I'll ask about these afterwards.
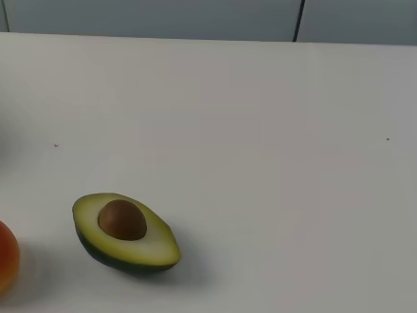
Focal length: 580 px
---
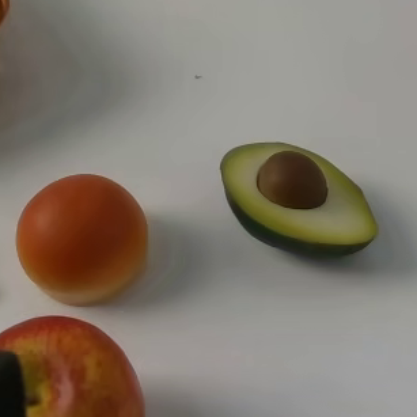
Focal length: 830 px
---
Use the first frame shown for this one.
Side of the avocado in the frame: left.
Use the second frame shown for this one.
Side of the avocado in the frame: right.
